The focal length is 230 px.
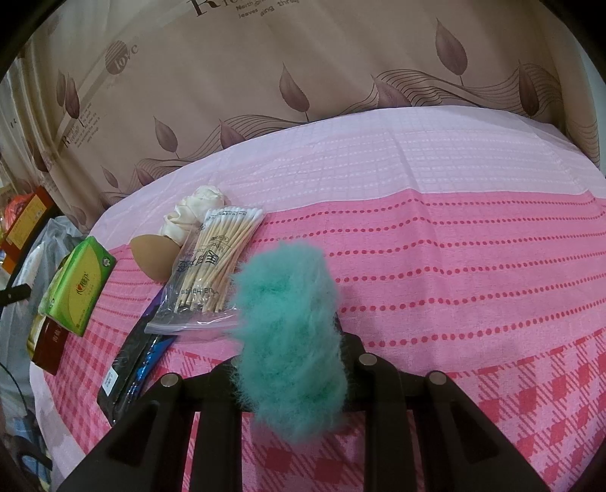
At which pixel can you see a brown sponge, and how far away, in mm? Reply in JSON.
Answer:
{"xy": [153, 256], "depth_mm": 175}

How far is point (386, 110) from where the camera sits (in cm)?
27.7

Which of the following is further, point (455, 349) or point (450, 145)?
point (450, 145)

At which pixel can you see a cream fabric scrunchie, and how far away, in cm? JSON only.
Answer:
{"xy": [195, 216], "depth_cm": 21.4}

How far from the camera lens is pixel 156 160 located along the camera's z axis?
0.42m

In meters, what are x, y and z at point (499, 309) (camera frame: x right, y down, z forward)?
(0.109, 0.029, 0.092)

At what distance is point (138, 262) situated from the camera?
0.17m

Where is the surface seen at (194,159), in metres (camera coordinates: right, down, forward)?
(-0.224, -0.202, 0.419)

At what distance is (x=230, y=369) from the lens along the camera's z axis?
75 millimetres

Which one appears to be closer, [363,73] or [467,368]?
[467,368]

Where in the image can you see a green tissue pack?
(78, 290)

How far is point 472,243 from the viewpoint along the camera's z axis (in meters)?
0.12

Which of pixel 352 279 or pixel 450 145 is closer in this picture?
pixel 352 279

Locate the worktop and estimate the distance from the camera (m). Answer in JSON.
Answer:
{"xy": [474, 235], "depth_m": 0.126}

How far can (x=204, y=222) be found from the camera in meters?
0.20

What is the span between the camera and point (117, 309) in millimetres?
201

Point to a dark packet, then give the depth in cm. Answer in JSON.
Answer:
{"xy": [131, 373], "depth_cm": 12.3}

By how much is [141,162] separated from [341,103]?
1.538ft

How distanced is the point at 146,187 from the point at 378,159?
52.9 centimetres

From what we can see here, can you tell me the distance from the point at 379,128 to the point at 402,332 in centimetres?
25.0

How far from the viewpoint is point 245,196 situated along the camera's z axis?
0.24 metres

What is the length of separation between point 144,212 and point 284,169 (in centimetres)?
28.4
